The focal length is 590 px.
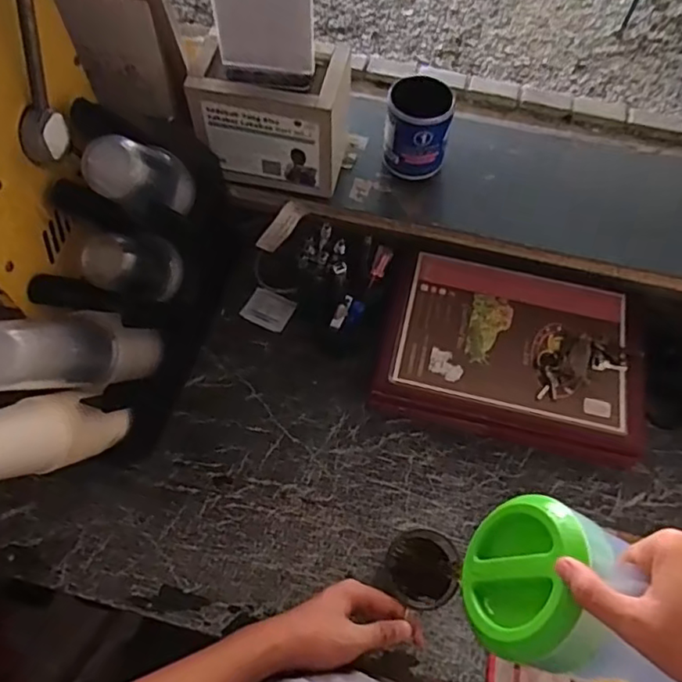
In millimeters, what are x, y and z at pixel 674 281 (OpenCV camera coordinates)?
(421, -75, 742)

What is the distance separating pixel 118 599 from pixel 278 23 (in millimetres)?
669

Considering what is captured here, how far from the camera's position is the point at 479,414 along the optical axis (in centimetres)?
76.9

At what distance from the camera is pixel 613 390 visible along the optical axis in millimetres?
760

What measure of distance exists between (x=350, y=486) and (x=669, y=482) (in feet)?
1.37

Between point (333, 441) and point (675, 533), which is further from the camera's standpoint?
point (333, 441)

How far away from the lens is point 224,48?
644 mm

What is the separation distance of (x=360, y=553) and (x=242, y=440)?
0.682ft

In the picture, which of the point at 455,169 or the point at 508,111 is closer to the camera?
the point at 455,169

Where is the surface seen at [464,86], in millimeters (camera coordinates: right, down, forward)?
(522, -1079, 2491)

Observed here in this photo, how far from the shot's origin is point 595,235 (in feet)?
2.36

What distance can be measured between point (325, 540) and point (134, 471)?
261 mm

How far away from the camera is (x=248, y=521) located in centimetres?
73.0

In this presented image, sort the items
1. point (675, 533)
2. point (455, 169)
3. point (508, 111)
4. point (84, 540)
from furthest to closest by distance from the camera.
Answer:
point (508, 111)
point (455, 169)
point (84, 540)
point (675, 533)

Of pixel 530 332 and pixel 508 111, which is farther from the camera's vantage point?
pixel 508 111

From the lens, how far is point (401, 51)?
2.56m

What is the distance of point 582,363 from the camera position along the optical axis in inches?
29.97

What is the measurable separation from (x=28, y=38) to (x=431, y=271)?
1.774 feet

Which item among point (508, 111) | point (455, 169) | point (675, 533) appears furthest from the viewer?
point (508, 111)

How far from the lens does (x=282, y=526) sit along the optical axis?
72.6 centimetres

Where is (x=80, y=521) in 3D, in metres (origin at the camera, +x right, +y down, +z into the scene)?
(-0.321, 0.222, 0.724)

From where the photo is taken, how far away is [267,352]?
83.6 centimetres

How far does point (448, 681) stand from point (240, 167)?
0.65 m
